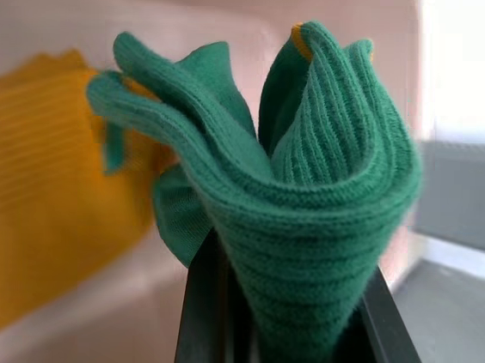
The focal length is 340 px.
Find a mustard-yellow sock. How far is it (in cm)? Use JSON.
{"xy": [37, 209], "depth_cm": 12.4}
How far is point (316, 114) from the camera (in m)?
0.064
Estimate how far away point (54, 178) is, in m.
0.124
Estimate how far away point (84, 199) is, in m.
0.133
